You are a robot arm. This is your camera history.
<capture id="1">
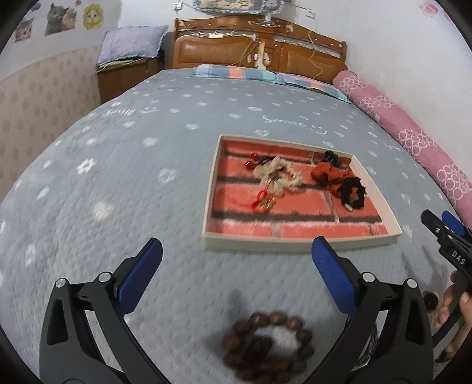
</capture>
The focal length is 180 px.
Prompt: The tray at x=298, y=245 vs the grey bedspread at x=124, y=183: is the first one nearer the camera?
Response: yes

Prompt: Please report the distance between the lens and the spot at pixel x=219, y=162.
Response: 35 centimeters

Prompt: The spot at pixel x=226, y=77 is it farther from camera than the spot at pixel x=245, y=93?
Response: yes

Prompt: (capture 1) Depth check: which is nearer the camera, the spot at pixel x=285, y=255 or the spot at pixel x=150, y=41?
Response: the spot at pixel x=285, y=255

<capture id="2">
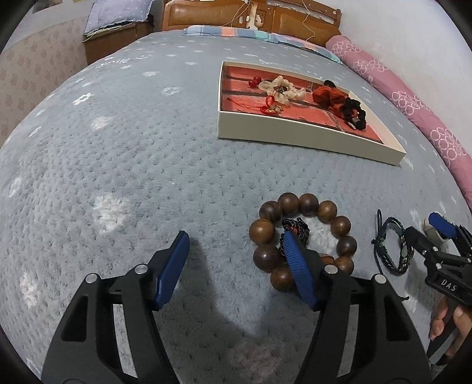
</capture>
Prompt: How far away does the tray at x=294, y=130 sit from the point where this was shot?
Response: 19 centimeters

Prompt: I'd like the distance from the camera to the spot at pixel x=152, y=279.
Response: 7 centimeters

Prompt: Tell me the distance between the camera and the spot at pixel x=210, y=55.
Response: 49 centimeters

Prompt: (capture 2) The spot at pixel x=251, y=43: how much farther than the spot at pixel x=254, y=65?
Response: 50 centimeters

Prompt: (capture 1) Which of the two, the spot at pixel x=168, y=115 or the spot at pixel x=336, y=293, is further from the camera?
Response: the spot at pixel x=168, y=115

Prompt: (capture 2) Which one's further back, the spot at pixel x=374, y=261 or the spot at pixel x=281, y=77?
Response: the spot at pixel x=281, y=77

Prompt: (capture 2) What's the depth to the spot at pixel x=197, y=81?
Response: 30 centimeters

